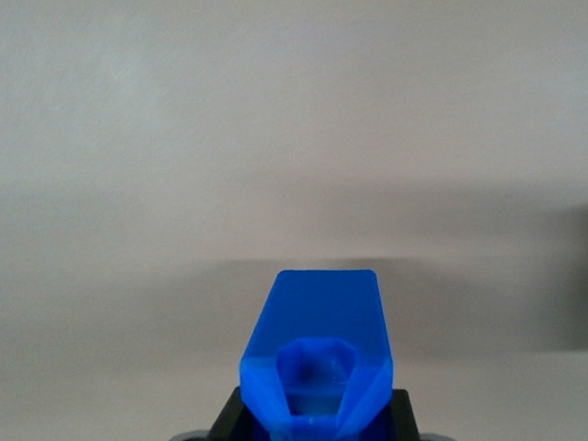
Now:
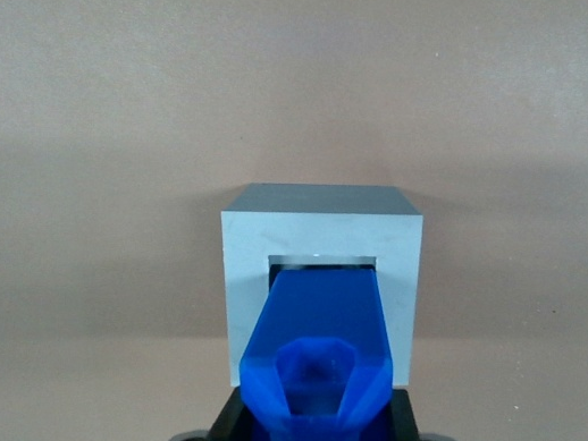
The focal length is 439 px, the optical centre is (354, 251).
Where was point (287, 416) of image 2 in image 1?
moved
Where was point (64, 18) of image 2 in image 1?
[506, 34]
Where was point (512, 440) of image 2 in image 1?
out of view
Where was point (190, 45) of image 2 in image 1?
out of view
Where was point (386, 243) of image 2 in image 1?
out of view
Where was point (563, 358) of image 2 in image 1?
out of view
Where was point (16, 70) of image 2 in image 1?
[452, 86]
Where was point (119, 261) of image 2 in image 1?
[510, 273]
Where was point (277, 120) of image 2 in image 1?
out of view
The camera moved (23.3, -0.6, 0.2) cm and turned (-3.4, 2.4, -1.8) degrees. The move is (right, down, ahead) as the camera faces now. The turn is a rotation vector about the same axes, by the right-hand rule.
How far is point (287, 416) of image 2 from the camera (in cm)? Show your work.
In image 1: it moved, so can't triangulate
Depth by eye ~ 11.9 cm
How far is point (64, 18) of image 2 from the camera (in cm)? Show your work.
In image 1: (506, 34)
Lens distortion: small
Without the rotation = (506, 34) rotated by (3.4, -2.4, 1.8) degrees = (497, 9)
Parallax in x = 497 - 64 = 433 px
Pixels from centre = 497 - 354 = 143 px
Depth = (focal length * move right - pixels from centre * move ahead) / parallax = (439 * 23.3 - 143 * 0.2) / 433 = (10228.7 - 28.6) / 433 = 10200.1 / 433 = 23.6 cm
